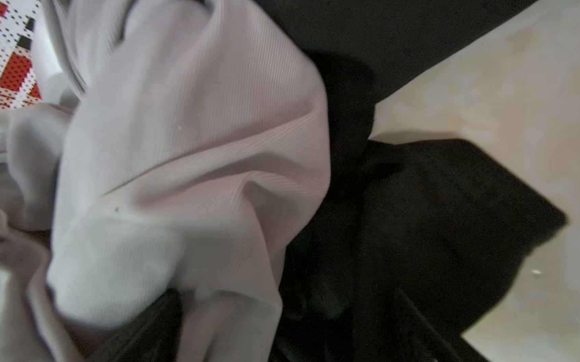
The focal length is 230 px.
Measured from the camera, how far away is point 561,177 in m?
0.101

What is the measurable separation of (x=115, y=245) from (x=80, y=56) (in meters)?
0.086

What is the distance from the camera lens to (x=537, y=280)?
0.331 ft

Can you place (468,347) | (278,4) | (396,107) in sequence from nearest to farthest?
(468,347)
(278,4)
(396,107)

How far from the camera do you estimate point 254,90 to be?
0.082m

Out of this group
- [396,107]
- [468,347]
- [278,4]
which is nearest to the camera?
[468,347]

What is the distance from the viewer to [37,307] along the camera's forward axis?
8.1 centimetres

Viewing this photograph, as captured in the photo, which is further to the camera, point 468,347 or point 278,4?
point 278,4

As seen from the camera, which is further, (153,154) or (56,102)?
(56,102)

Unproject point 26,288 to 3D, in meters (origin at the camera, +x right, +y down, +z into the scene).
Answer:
(-0.099, 0.037, 0.087)

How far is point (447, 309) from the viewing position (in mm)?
93

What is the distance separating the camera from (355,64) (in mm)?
96

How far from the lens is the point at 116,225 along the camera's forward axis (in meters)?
0.069

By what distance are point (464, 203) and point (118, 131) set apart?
130 millimetres

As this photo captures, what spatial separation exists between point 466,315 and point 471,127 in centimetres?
8.3

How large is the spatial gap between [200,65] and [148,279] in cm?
6.7

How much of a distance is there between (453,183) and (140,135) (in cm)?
12.0

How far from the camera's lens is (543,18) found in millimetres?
109

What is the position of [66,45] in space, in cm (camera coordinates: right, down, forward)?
(-10.8, -6.2, 10.9)

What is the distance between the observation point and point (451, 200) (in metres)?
0.096

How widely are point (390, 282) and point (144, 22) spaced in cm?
13.4

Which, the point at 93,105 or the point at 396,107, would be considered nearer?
the point at 93,105

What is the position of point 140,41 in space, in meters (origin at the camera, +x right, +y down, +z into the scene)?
(-0.052, -0.046, 0.079)
